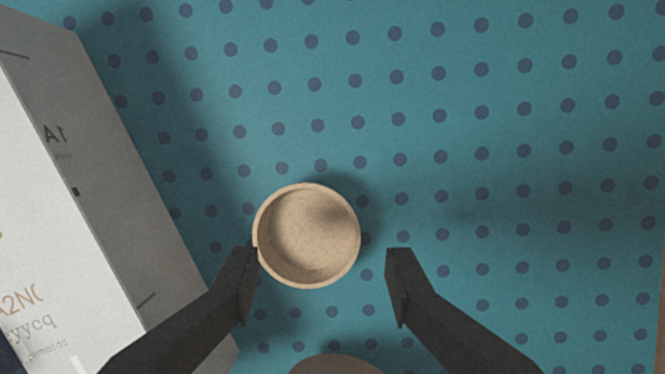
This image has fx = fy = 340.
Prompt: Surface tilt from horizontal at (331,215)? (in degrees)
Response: About 0 degrees

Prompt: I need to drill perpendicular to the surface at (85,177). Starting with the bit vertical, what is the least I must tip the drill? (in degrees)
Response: About 90 degrees

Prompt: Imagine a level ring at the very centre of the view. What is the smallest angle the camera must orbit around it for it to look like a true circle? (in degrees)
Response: About 8 degrees

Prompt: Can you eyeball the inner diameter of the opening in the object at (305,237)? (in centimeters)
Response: About 5 cm

